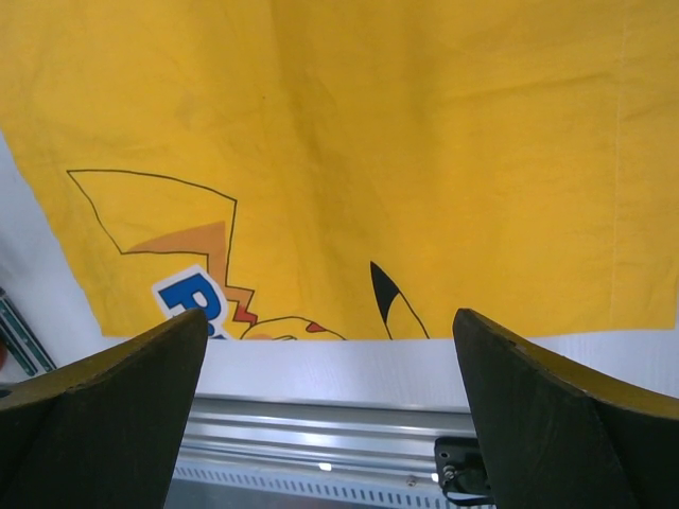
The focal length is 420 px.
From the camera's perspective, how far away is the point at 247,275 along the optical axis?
38.5 cm

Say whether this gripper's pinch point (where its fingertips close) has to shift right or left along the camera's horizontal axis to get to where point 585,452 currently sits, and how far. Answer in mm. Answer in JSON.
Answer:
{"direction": "right", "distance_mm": 47}

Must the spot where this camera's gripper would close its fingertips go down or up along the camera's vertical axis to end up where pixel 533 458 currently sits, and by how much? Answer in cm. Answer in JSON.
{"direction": "down", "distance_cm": 2.4}

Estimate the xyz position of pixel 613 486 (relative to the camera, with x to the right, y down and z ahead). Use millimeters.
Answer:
(44, 36, 66)

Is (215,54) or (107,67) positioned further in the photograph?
(107,67)

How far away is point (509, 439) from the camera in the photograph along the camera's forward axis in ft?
0.336

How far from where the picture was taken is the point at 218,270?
393 millimetres

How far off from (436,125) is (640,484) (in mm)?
257

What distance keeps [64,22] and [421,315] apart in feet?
1.220

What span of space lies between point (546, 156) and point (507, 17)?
0.090 m

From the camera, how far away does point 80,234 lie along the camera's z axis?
420mm

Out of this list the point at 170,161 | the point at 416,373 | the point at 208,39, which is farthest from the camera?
the point at 416,373

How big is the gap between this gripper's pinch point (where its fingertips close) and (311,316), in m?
0.241

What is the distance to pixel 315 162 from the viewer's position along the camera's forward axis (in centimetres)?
31.9

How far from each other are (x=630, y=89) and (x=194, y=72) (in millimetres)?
295

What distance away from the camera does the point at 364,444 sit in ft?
1.467

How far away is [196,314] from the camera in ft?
0.450

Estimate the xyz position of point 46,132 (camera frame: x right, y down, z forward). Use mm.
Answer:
(-267, -115, 374)

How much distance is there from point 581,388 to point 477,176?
234 mm

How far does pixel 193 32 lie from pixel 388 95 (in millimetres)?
151

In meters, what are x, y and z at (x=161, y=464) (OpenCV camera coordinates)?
(-0.048, 0.056, 0.110)

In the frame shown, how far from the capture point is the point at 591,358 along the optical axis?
0.333 meters

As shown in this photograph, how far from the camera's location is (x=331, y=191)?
32.6 cm

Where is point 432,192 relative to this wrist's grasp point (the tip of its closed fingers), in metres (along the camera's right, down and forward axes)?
(0.072, -0.069, 0.157)

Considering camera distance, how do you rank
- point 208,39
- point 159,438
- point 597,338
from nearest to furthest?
point 159,438 → point 208,39 → point 597,338

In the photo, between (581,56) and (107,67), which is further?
(107,67)

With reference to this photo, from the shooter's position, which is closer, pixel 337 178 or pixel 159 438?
pixel 159 438
